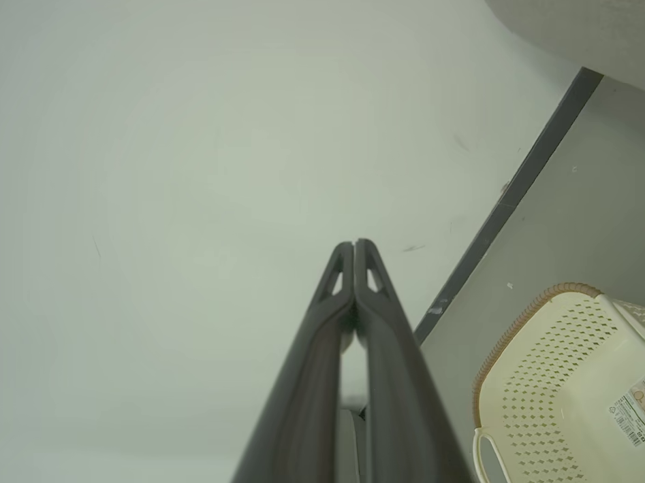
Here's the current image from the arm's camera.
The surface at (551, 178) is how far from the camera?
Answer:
about 54.8 cm
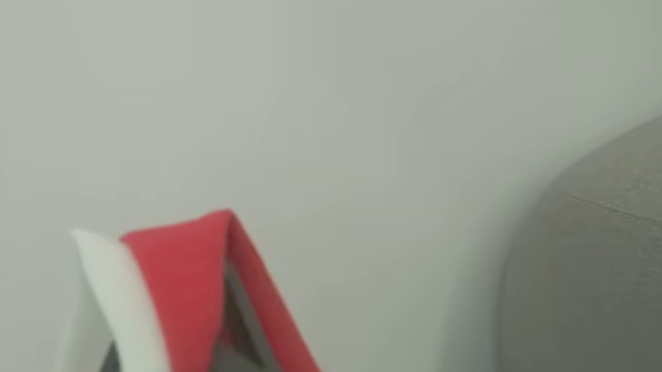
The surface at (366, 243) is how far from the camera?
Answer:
about 56.4 cm
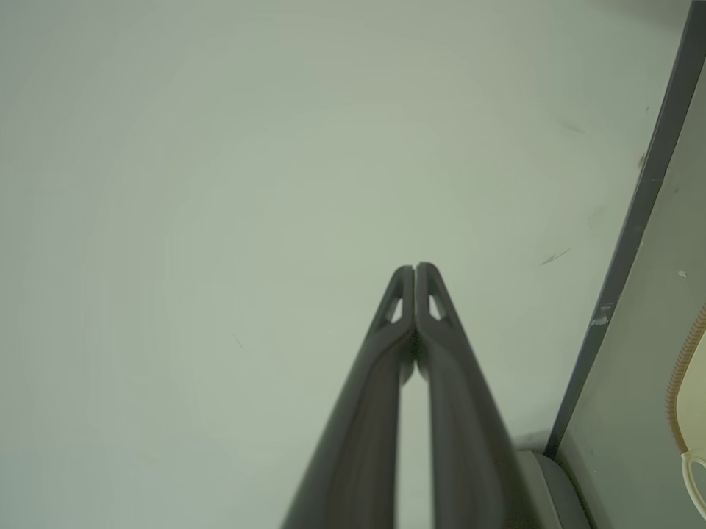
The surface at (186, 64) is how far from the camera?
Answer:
about 44.2 cm
